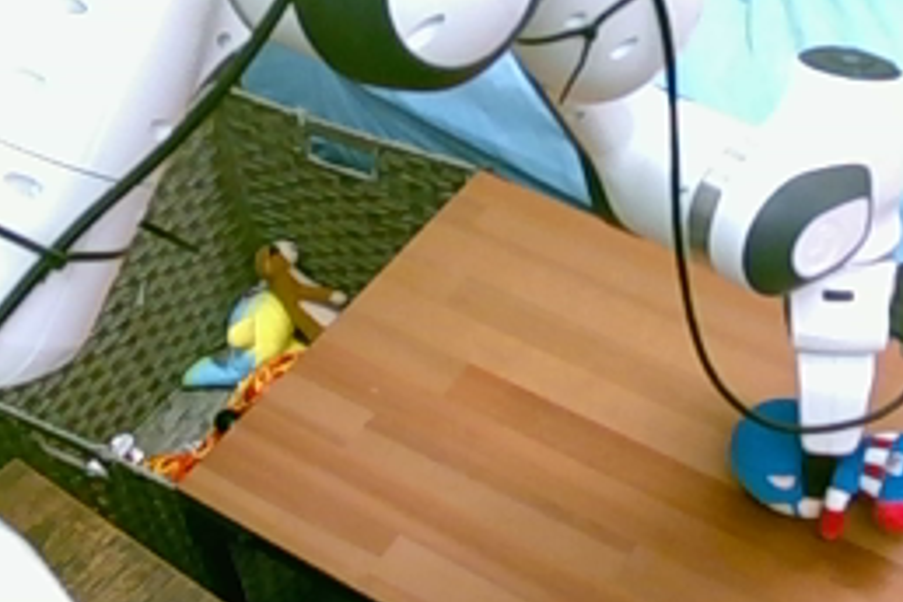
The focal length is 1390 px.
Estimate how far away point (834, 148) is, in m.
0.85
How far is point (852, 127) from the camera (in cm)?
85.5
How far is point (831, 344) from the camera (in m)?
0.92
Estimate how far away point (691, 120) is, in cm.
88.6
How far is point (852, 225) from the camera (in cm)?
85.5
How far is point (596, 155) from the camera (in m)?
0.87
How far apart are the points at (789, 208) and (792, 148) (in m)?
0.04
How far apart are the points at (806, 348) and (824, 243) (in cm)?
10.9
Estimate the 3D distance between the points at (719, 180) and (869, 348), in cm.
17.0
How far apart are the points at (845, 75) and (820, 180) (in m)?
0.07
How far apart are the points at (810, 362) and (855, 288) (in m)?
0.06
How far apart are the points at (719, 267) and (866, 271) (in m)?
0.12
